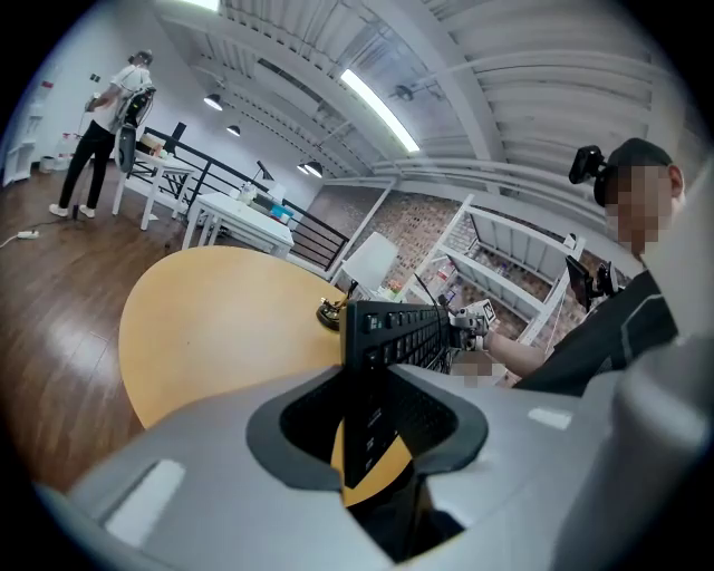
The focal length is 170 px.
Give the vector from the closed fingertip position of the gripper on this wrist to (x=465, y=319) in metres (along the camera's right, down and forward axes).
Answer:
(0.295, 0.052, 0.325)

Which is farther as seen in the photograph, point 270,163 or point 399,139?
point 270,163

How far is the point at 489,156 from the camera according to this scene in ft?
3.96

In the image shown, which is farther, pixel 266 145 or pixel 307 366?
pixel 266 145

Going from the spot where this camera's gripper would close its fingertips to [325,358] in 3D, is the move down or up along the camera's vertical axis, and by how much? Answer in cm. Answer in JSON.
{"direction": "down", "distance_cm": 17.0}

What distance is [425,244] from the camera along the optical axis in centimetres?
222.2

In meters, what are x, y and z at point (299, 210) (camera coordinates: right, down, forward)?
(-1.072, -1.282, 2.725)

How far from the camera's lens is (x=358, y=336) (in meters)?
0.10

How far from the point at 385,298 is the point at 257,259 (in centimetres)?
123.4

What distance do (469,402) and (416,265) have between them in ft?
7.58

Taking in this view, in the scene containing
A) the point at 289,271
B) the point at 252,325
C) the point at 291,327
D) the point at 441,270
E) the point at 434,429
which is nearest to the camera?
the point at 434,429

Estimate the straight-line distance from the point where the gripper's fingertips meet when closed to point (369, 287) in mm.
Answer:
464

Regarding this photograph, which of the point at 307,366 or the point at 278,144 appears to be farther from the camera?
the point at 278,144

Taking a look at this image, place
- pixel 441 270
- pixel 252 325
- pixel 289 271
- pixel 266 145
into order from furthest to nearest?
pixel 266 145, pixel 441 270, pixel 289 271, pixel 252 325

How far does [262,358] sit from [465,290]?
1871 millimetres

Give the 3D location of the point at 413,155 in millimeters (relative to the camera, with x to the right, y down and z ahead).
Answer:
(927, -2250, 2476)

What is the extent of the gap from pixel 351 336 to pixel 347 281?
3061 millimetres

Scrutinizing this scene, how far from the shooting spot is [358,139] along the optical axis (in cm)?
291.1

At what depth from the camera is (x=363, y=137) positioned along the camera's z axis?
9.100 feet

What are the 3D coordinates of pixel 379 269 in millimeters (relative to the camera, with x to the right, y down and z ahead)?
(66, -47, 574)

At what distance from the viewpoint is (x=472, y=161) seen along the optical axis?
1.42 metres

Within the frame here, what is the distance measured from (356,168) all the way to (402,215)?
2.40 metres

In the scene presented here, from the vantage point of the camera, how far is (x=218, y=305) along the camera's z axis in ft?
1.19

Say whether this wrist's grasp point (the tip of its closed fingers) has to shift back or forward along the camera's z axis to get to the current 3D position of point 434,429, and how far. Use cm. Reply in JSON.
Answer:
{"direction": "back", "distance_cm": 4.9}

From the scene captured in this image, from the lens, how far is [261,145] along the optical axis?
12.459 ft

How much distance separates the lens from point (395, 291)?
5.753 ft

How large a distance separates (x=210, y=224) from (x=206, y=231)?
0.249ft
